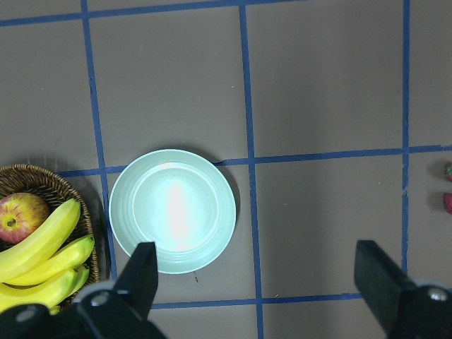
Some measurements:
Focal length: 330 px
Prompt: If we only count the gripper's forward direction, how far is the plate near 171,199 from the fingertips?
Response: About 354 millimeters, forward only.

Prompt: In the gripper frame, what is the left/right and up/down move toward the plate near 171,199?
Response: The sideways and vertical offset from the gripper's axis to the plate near 171,199 is 115 millimeters to the left and 86 millimeters down.

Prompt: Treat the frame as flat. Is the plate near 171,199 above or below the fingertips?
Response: In the frame, the plate near 171,199 is above the fingertips.

